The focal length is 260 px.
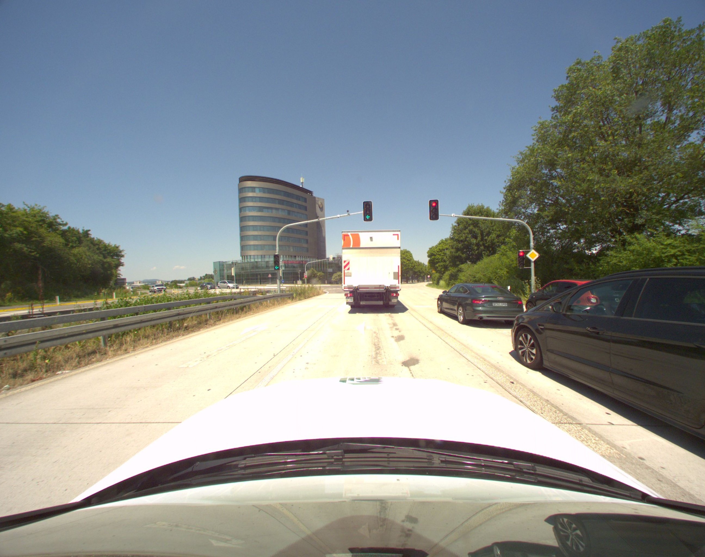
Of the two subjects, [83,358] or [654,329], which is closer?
[654,329]

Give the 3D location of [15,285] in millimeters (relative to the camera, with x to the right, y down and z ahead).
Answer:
(-31133, 757, 23982)

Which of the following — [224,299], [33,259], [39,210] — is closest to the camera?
[224,299]

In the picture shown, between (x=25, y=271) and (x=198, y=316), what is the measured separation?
34338 millimetres

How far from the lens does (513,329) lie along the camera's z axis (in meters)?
5.01

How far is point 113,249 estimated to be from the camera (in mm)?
52199

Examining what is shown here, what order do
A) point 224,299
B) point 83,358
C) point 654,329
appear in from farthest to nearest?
point 224,299 → point 83,358 → point 654,329

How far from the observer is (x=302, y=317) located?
10.8 meters

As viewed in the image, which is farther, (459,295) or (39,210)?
(39,210)

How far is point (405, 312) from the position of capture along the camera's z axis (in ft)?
38.8

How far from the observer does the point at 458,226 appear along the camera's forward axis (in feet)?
141

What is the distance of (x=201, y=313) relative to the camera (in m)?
9.13

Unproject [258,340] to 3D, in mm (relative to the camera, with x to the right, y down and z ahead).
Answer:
(-2533, 1603, 6727)

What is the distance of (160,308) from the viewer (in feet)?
25.2

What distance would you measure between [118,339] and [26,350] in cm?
194

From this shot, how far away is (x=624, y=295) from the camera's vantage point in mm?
2926

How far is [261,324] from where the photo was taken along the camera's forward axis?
9079mm

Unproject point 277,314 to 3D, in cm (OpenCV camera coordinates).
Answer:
(-362, 167, 1200)

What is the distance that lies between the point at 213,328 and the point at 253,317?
2.65 meters

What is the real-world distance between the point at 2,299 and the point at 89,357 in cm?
2765

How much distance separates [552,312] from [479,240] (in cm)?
3984

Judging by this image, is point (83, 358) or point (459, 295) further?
point (459, 295)

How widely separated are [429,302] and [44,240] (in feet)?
122
